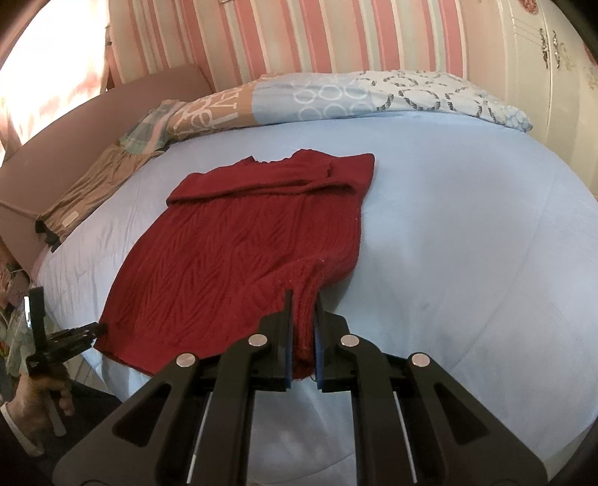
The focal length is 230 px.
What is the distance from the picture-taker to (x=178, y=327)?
0.779ft

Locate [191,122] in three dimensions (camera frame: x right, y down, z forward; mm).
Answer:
(-543, -585, 959)

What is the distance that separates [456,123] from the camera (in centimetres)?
60.7

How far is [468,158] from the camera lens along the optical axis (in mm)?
441

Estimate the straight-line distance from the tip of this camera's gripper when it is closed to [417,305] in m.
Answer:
0.164

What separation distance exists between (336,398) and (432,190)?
0.377 m

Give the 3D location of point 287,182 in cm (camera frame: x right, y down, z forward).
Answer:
(-2.2, -10.5, 41.7)

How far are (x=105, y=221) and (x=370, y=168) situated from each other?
762 mm

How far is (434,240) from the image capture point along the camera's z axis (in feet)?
0.937

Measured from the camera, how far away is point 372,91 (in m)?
0.714

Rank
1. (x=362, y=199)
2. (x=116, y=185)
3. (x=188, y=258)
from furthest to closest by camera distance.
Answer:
(x=116, y=185) > (x=362, y=199) > (x=188, y=258)

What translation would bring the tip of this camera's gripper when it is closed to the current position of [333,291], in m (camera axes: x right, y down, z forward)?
(0.038, 0.023, 0.131)

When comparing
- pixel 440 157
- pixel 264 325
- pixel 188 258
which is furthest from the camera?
pixel 440 157

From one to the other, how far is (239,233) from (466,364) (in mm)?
344

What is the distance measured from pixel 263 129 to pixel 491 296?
0.893 metres

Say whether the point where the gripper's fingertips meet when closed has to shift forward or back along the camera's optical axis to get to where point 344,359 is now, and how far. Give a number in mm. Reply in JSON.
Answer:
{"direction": "back", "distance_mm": 55}

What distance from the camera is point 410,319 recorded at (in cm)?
21.4

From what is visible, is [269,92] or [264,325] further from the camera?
[269,92]

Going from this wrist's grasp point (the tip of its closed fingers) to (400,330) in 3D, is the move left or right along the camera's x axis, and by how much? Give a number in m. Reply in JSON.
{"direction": "right", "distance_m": 0.103}

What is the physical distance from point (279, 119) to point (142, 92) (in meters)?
1.139

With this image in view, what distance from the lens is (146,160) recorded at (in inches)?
36.36

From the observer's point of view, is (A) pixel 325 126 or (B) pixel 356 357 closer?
(B) pixel 356 357

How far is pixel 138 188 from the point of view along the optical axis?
0.672 m

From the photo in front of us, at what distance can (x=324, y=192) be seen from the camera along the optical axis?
0.383 m

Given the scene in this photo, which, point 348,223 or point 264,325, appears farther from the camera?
point 348,223

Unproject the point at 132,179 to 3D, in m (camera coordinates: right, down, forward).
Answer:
(-0.720, -0.258, 0.780)

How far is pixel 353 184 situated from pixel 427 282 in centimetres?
21.0
